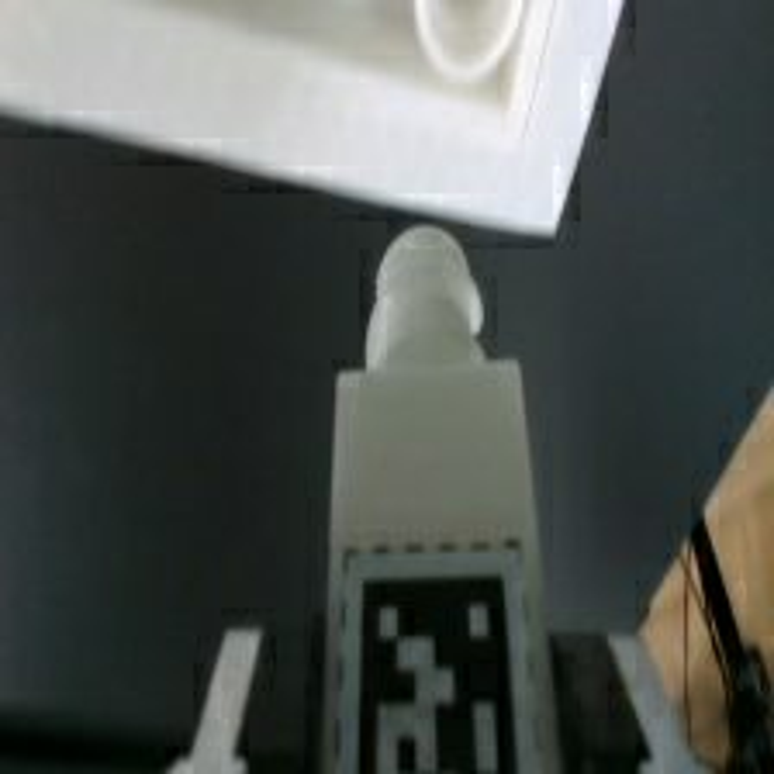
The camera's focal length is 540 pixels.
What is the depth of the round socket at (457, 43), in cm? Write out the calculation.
Physical span ≈ 2.8 cm
Endpoints: (423, 43), (509, 43)
Span in the image = 509 - 423 = 86 px
Depth = focal length × physical span / span in the image = 540 × 2.8 / 86 = 17.6 cm
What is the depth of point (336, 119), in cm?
17.8
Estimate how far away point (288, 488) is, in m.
0.30
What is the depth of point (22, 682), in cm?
37.2
